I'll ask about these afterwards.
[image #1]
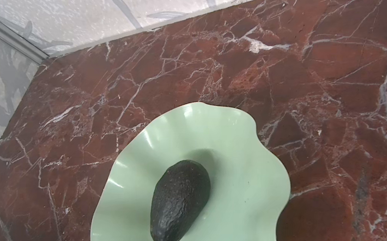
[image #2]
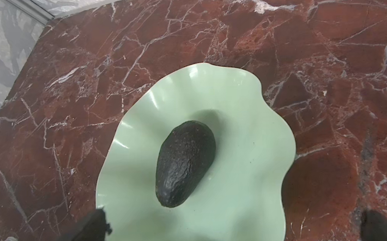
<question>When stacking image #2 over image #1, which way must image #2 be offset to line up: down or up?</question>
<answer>Down.</answer>
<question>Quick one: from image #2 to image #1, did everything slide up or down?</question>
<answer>Down.</answer>
